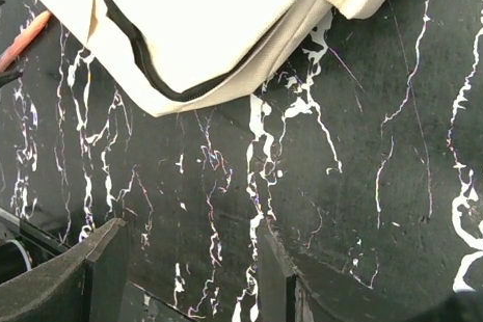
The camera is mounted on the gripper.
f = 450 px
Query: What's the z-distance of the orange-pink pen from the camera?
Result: 46.2 cm
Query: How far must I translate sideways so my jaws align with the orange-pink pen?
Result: Left 18.3 cm
